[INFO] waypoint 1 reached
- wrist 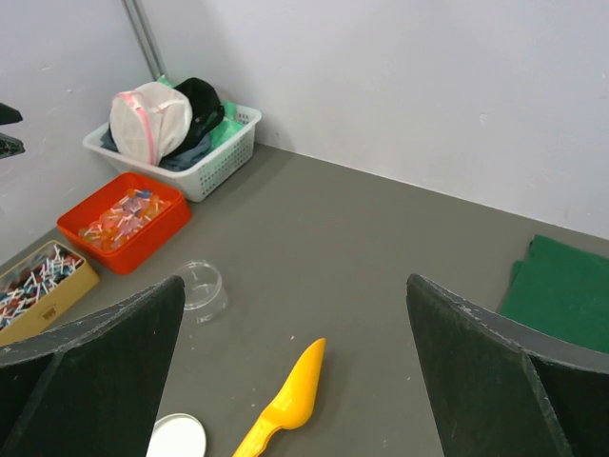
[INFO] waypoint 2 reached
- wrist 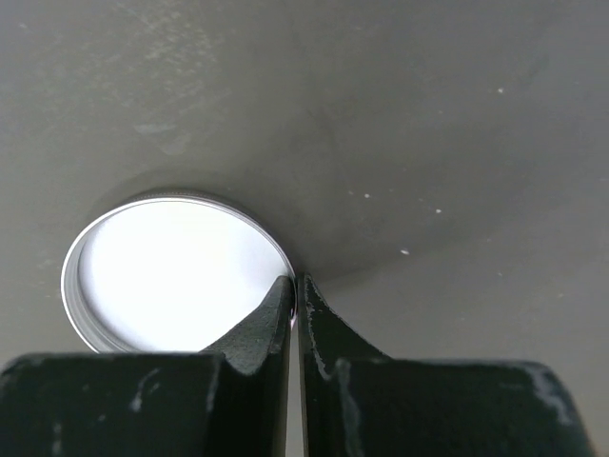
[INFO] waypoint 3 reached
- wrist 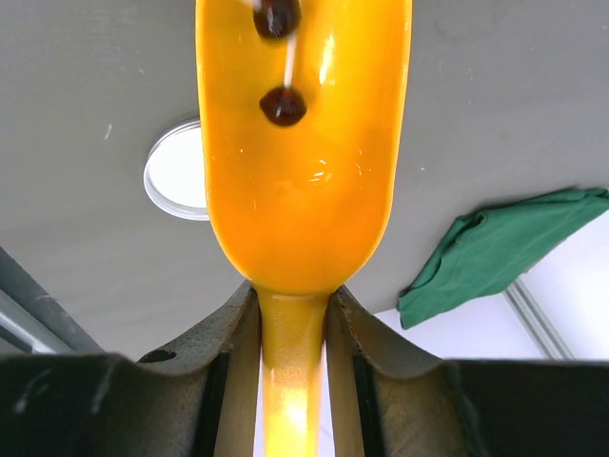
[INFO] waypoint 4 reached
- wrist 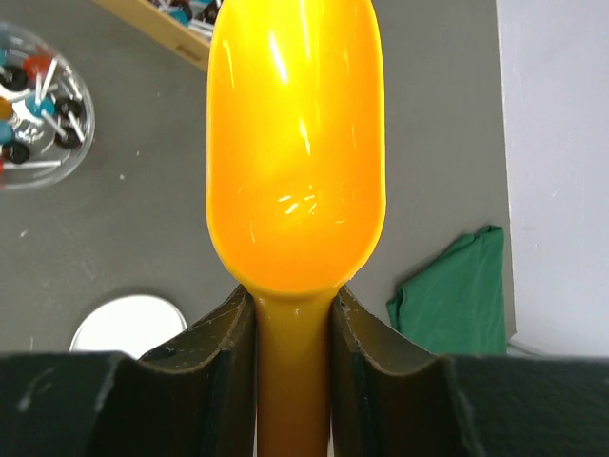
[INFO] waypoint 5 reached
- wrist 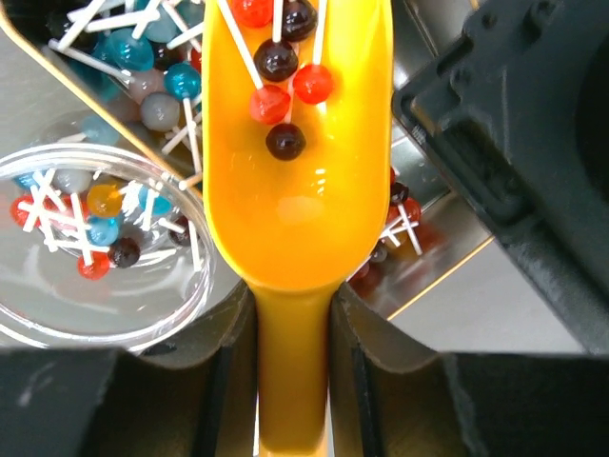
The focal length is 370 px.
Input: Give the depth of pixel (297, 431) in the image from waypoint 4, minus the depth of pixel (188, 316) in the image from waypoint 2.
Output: -3.8 cm.
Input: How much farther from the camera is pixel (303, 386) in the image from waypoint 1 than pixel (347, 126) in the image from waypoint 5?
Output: 30.7 cm.
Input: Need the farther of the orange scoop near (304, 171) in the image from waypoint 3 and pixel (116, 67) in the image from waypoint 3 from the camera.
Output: Pixel (116, 67) in the image from waypoint 3.
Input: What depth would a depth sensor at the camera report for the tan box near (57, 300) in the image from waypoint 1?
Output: Around 60.4 cm.
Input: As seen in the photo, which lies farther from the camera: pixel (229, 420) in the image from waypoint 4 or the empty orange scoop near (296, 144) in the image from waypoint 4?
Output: The empty orange scoop near (296, 144) in the image from waypoint 4.
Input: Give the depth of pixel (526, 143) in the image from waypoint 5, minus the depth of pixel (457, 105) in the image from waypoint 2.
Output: -4.8 cm.
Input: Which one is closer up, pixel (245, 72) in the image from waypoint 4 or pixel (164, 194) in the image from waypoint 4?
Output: Pixel (245, 72) in the image from waypoint 4.
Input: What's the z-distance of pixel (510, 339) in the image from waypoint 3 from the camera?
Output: Around 66.4 cm.
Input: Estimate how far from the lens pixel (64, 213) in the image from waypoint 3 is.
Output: Around 24.4 cm.
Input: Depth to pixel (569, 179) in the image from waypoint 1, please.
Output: Around 58.0 cm.
